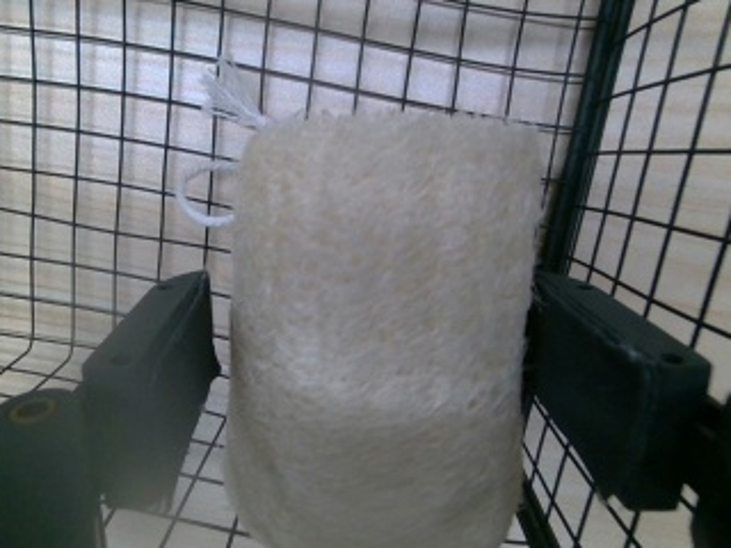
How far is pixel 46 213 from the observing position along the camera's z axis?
140 mm

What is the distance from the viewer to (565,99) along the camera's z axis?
5.14 inches

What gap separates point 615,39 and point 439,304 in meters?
0.100

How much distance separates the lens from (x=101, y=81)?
0.430ft

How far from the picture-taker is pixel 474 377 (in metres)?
0.070

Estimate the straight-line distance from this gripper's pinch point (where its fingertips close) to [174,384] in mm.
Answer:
49

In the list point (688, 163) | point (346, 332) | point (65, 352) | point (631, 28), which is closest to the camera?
point (346, 332)

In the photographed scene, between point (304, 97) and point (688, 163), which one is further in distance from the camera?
point (304, 97)

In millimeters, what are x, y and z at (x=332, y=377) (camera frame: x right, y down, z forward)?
(-5, 14, 67)

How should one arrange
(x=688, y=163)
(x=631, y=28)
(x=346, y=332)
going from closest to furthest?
(x=346, y=332), (x=688, y=163), (x=631, y=28)

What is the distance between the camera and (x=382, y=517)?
0.233 ft

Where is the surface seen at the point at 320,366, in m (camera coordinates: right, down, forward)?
(-0.006, 0.013, 0.068)

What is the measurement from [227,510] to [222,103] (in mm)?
128

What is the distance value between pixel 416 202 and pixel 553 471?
0.124 meters

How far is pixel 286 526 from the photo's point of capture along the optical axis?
0.074m

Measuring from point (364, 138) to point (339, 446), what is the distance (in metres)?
0.042

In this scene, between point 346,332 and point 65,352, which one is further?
point 65,352

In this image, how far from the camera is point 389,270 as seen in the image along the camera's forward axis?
65 mm

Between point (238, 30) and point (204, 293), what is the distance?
7.6 cm

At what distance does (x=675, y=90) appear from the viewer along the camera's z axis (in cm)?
13.0

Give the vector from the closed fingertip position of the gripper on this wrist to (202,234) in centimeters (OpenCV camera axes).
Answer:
(-4.6, -1.8, 2.7)

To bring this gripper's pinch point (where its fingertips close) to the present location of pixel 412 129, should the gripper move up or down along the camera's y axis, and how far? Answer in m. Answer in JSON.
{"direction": "up", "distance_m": 0.025}

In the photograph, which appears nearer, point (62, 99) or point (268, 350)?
point (268, 350)

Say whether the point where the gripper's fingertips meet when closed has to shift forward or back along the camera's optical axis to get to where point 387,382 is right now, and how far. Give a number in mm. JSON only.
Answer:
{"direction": "back", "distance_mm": 46}

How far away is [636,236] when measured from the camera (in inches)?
5.46

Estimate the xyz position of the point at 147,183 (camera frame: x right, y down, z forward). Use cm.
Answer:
(-6.3, -2.6, 13.7)

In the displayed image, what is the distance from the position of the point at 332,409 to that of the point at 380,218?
0.027m
